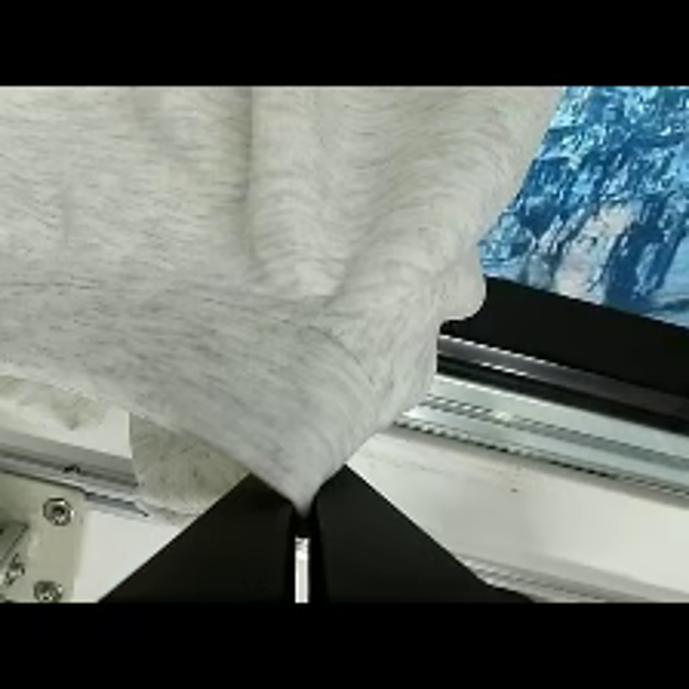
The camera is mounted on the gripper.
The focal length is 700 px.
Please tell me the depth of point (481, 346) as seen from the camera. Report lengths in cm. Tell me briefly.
Looking through the camera, point (481, 346) is about 41.3 centimetres away.
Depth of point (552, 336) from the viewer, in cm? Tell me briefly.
Seen from the camera, point (552, 336) lies at a depth of 40.8 centimetres.
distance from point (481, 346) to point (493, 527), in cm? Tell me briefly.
Point (481, 346) and point (493, 527) are 12.8 centimetres apart.
